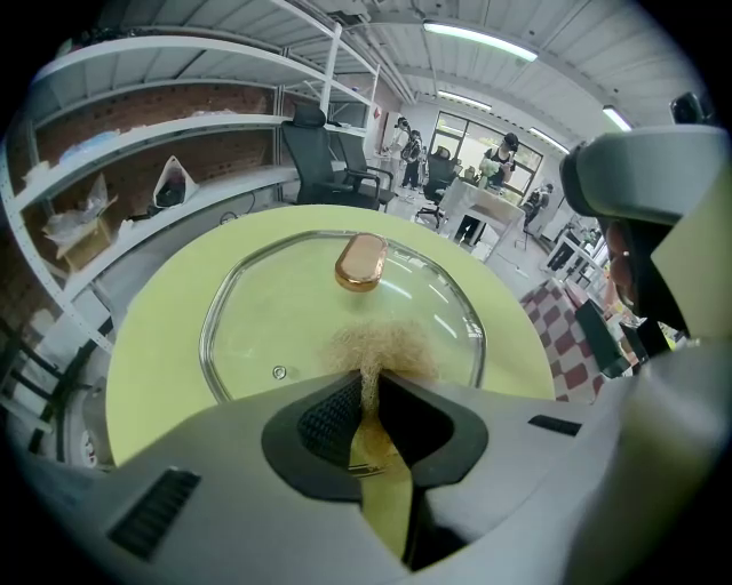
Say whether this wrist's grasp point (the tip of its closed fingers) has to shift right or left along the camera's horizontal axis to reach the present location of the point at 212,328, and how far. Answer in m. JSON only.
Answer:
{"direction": "left", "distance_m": 0.159}

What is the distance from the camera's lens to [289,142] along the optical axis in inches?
33.93

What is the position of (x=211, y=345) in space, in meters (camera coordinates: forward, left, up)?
(0.124, 0.144, -0.054)

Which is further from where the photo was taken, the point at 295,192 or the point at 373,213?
the point at 295,192

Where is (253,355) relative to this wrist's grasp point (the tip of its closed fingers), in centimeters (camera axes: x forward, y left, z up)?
(2.4, 11.0, -0.8)

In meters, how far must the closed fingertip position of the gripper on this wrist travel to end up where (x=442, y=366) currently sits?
0.089

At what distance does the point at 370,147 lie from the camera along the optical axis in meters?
2.286

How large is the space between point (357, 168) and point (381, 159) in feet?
7.074

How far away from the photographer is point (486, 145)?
3.718 meters

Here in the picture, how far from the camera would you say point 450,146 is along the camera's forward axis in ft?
13.764

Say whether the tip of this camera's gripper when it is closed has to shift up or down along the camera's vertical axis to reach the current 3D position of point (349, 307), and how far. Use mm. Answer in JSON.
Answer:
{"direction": "up", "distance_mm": 31}

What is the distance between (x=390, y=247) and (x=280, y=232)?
0.200 m

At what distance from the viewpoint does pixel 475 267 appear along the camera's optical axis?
0.312 m

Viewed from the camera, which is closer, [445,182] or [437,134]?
[445,182]

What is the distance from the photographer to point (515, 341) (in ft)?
0.641

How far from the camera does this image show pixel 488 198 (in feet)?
4.240

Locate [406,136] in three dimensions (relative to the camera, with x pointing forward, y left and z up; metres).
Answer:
(2.695, -0.773, 2.954)

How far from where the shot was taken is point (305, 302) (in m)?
0.186

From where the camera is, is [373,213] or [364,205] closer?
[373,213]

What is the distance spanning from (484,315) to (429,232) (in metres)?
0.246

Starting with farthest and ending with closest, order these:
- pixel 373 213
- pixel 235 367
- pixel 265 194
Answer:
pixel 265 194 → pixel 373 213 → pixel 235 367

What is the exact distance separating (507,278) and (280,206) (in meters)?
2.982

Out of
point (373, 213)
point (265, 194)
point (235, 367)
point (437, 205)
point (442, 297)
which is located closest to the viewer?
point (235, 367)

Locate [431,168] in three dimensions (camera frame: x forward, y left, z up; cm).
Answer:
(228.1, -100.3, 185.1)

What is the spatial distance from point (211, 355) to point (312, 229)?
261 mm

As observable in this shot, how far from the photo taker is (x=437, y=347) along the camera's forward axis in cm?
17.6

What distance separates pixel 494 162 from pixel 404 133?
8.099 feet
